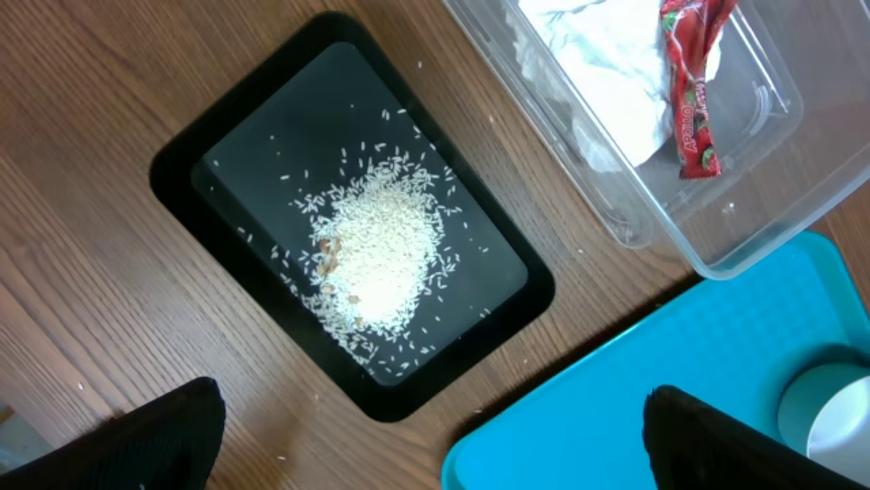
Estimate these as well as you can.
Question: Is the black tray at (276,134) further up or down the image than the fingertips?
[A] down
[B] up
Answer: [B]

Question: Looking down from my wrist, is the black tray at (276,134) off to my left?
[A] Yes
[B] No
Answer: [A]

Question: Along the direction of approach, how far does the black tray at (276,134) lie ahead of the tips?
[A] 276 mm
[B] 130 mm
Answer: [A]

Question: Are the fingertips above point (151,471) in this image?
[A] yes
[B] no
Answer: [A]

